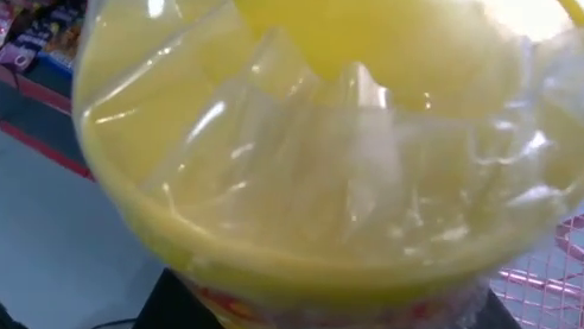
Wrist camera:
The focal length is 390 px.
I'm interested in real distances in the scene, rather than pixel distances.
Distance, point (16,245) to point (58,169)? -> I get 0.29 m.
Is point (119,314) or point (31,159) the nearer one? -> Point (119,314).
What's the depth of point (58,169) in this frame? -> 1.35 m from the camera.
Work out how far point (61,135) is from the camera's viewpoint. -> The depth is 1.31 m.
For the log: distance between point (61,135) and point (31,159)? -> The distance is about 0.19 m.
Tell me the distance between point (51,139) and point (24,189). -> 0.21 m
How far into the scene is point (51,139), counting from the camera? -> I'd estimate 1.31 m.
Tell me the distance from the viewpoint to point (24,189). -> 1.33 m from the camera.
